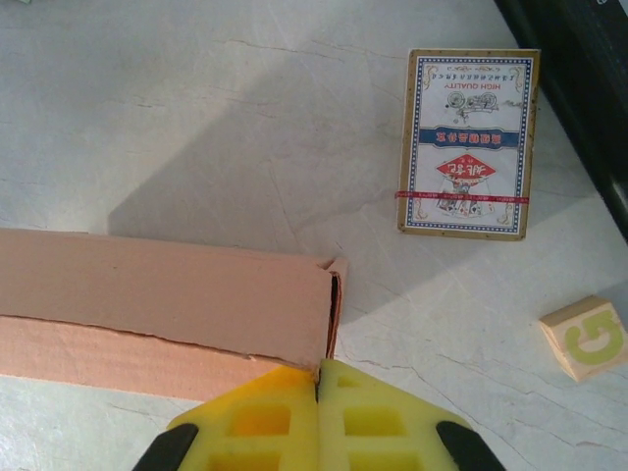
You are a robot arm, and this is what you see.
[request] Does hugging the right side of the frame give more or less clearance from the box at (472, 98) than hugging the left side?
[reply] Less
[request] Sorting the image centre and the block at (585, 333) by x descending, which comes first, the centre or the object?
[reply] The object
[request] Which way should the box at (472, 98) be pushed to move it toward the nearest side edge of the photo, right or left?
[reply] Right
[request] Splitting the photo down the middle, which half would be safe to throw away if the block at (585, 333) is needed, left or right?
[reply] Left
